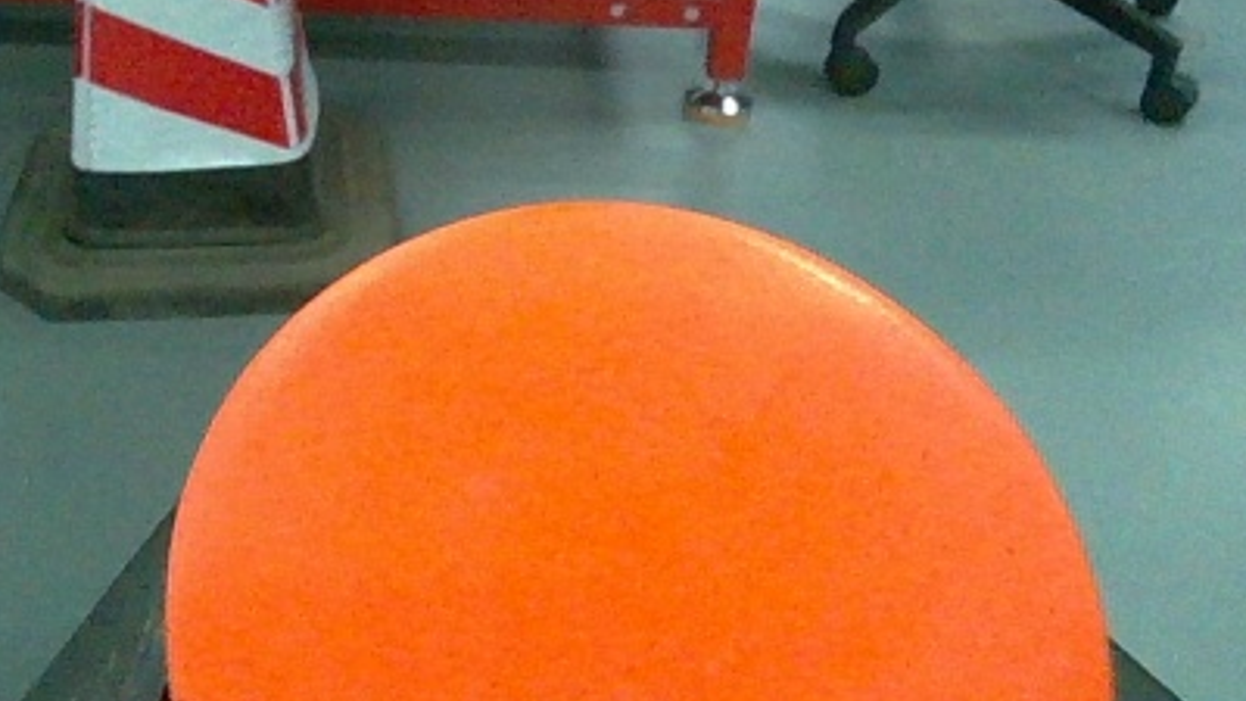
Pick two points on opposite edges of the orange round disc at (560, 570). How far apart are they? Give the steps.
Physical size: about 4.7 cm
Endpoints: (169, 570), (1088, 570)
Size in the image = 1088 - 169 = 919 px
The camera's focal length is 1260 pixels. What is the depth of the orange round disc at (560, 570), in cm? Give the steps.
Distance from the camera = focal length * physical size / size in the image = 1260 * 4.7 / 919 = 6.4 cm
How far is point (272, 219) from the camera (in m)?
1.143
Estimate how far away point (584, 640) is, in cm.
6.0
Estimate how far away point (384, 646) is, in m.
0.061
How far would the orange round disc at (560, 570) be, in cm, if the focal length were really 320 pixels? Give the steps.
Distance from the camera = focal length * physical size / size in the image = 320 * 4.7 / 919 = 1.6 cm
